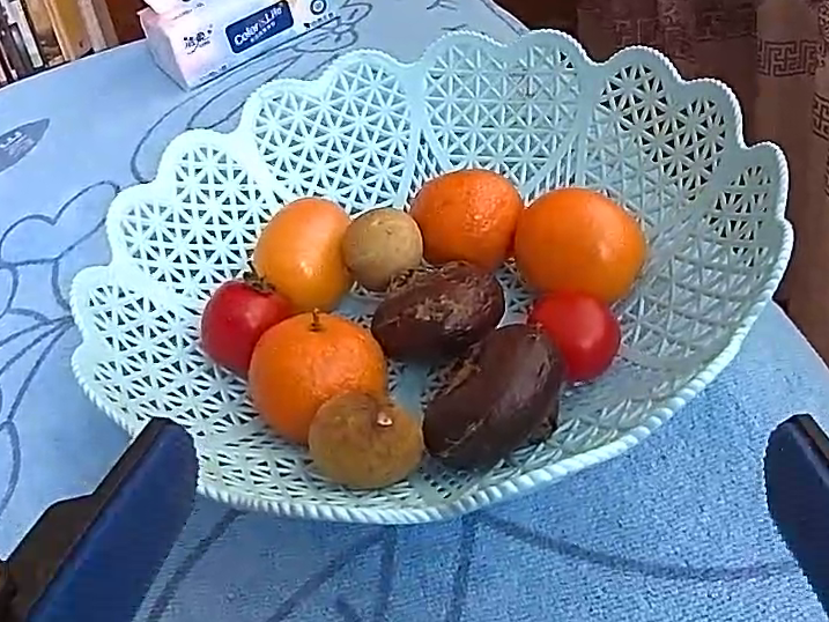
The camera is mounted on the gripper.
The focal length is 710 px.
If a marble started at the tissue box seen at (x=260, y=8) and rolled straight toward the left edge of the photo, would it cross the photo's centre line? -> No
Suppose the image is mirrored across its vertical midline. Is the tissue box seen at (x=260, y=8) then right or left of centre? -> Right
